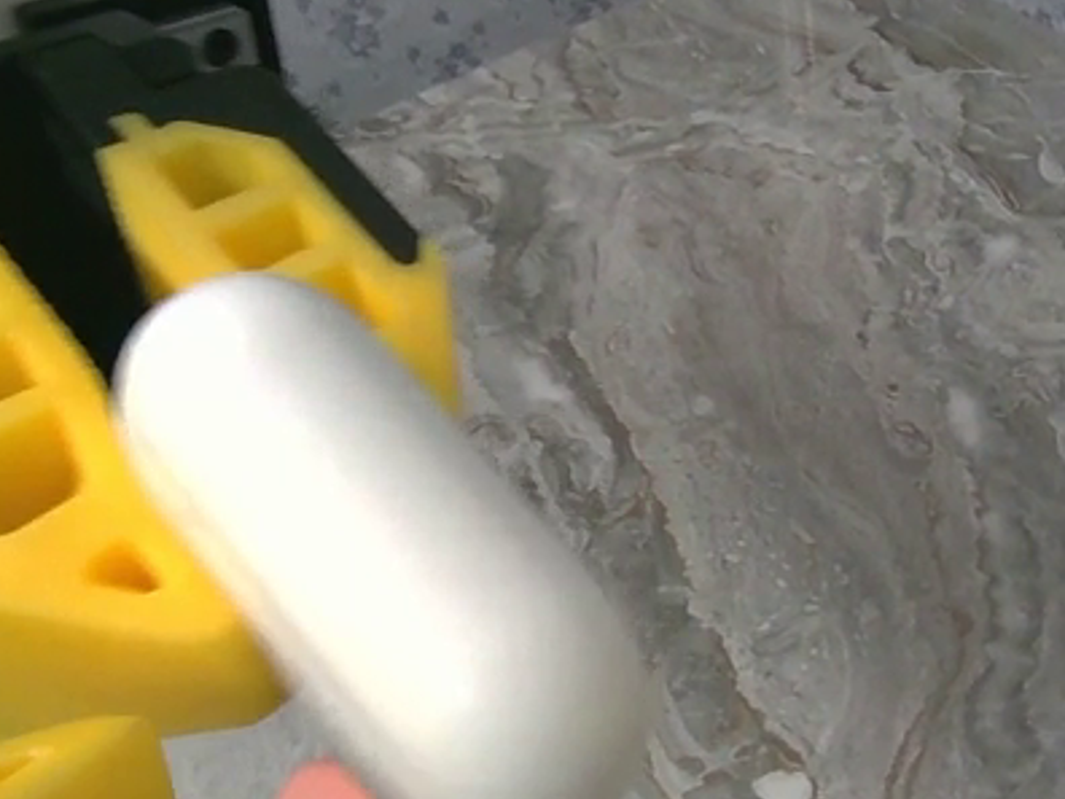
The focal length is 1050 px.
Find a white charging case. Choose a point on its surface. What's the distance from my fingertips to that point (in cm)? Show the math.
Where the fingertips would meet: pixel (683, 755), depth: about 9.4 cm
White charging case: pixel (471, 673), depth: about 7.8 cm
Ahead = object depth - fingertip depth = 7.8 - 9.4 = -1.6 cm
Right of the fingertips: about -1.6 cm
Down from the fingertips: about -1.2 cm
Straight-line distance = sqrt(ahead^2 + right^2 + down^2) = sqrt((-1.6)^2 + (-1.6)^2 + (-1.2)^2) = 2.6 cm
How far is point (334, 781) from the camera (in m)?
0.36
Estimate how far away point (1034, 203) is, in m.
0.54
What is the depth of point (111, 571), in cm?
9.7
